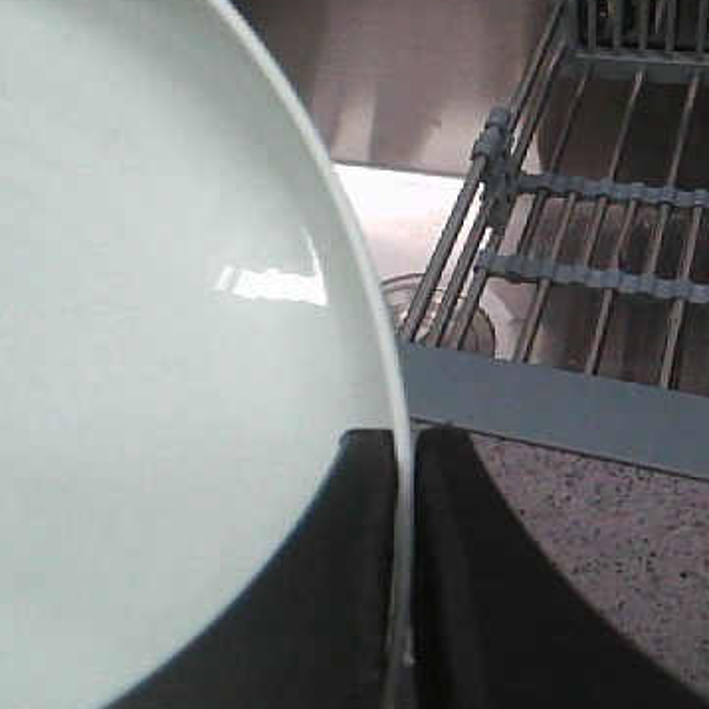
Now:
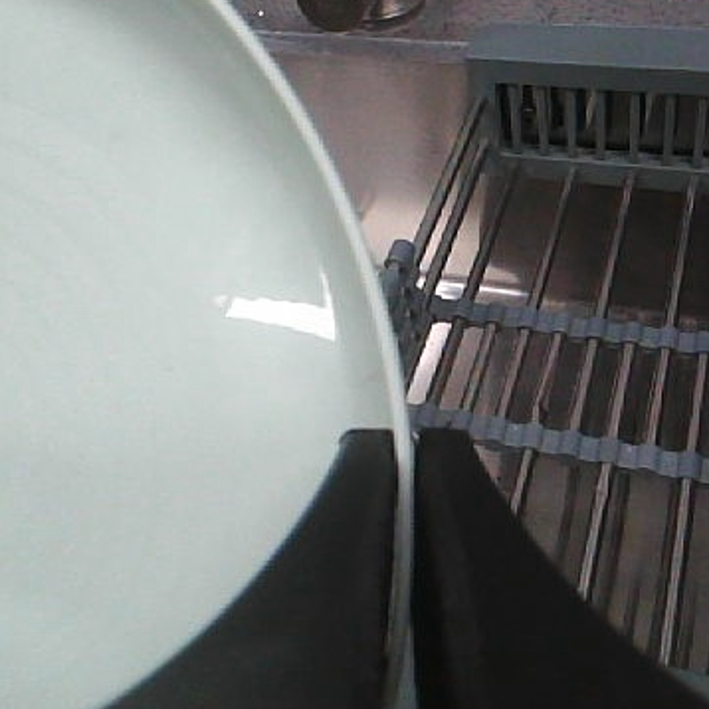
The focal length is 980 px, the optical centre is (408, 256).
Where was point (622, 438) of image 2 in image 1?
[693, 280]
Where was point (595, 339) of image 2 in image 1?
[666, 204]
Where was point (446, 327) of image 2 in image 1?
[531, 197]
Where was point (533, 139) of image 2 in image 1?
[606, 42]
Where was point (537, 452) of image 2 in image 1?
[617, 291]
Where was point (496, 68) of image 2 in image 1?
out of view
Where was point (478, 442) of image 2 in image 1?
[563, 287]
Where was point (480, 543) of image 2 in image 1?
on the gripper
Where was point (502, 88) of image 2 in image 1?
out of view
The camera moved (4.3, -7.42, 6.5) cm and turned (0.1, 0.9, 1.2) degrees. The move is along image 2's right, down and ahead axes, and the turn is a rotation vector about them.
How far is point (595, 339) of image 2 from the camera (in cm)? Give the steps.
Match in image 1: (666, 204)
Lens distortion: small
With the camera's turn undone = (666, 204) rotated by (-0.1, -0.9, -1.2) degrees = (648, 201)
Parallax in y = 201 − 339 = -138 px
Pixels from centre = 201 − 256 = -55 px
Depth = (focal length × move down − pixels from centre × move ahead) / parallax = (980 × (-7.42) − (-55) × 6.5) / (-138) = (-7271.6 − (-357.5)) / (-138) = -6914.1 / (-138) = 50.1 cm
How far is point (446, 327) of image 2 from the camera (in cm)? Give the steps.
Match in image 1: (531, 197)
Lens distortion: small
With the camera's turn undone = (531, 197) rotated by (-0.1, -0.9, -1.2) degrees = (514, 196)
Parallax in y = 196 − 327 = -131 px
Pixels from centre = 196 − 256 = -60 px
Depth = (focal length × move down − pixels from centre × move ahead) / parallax = (980 × (-7.42) − (-60) × 6.5) / (-131) = (-7271.6 − (-390)) / (-131) = -6881.6 / (-131) = 52.5 cm
